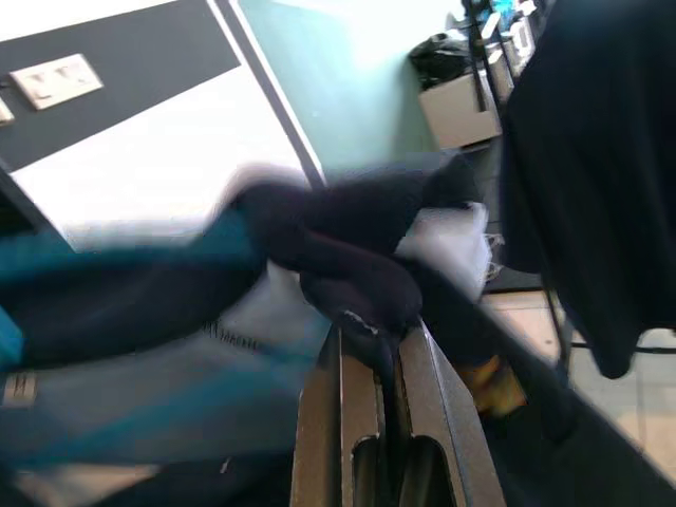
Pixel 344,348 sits 7.9 cm from the camera.
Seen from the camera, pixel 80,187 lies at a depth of 91.8 cm.
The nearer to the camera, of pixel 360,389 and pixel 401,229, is pixel 360,389.
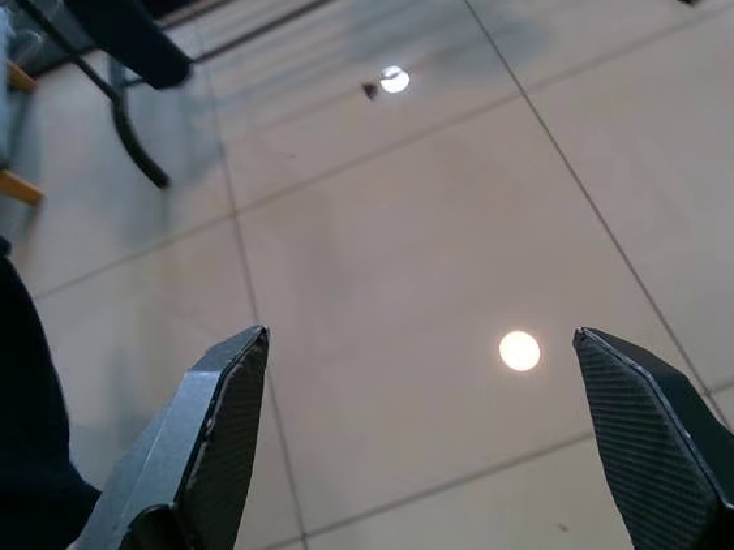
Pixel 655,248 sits 76.8 cm from the camera.
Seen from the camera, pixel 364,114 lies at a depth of 99.0 cm.
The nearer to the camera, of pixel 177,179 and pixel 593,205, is pixel 593,205.
